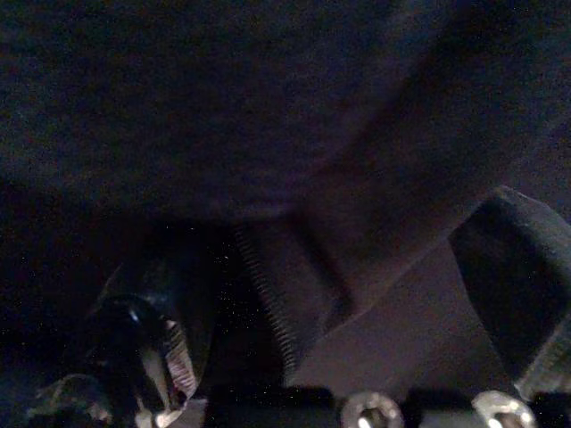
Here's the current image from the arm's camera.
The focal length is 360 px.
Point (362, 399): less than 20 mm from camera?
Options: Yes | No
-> No
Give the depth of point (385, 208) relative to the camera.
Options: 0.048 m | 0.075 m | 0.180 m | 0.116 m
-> 0.075 m
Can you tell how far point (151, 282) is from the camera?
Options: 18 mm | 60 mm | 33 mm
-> 60 mm
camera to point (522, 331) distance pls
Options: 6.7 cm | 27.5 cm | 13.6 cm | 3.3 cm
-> 6.7 cm
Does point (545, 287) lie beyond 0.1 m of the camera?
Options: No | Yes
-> No
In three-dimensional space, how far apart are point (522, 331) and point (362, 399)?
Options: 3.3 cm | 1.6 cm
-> 3.3 cm
